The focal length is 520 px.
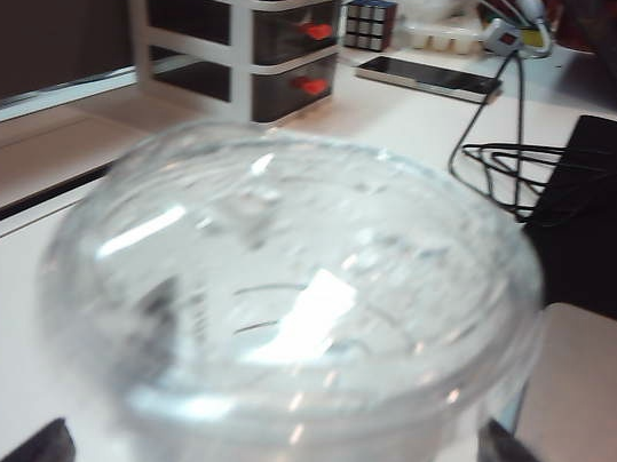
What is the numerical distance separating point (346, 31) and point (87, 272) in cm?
56.5

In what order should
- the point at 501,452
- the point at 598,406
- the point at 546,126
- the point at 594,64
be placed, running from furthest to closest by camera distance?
the point at 594,64, the point at 546,126, the point at 598,406, the point at 501,452

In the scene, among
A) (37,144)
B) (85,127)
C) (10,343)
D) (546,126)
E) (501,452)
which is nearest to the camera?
(501,452)

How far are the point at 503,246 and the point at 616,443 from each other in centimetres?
15.4

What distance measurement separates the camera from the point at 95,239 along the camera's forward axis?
0.304 meters

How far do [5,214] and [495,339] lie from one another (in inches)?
11.37

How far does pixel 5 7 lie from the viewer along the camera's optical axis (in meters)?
0.393

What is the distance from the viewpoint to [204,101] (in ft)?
1.556

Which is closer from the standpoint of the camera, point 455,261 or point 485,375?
point 485,375

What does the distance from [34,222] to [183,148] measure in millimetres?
133

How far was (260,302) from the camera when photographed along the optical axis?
0.909ft

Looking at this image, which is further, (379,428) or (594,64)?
(594,64)

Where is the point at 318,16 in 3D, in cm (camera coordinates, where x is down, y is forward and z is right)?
(-19.0, 46.1, 0.9)

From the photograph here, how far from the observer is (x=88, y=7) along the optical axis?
44.9 cm

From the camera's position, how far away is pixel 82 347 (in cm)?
23.5

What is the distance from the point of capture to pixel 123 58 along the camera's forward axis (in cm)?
49.6

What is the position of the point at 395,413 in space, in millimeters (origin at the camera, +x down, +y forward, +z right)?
(78, 221, 37)

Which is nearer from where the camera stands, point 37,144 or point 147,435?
point 147,435

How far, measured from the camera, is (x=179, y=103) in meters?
0.493

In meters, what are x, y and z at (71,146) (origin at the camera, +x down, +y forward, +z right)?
(-0.064, 0.404, -0.181)

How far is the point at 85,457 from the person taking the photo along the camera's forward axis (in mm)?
191

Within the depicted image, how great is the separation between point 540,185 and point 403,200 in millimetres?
114

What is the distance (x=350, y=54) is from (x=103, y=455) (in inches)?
24.35
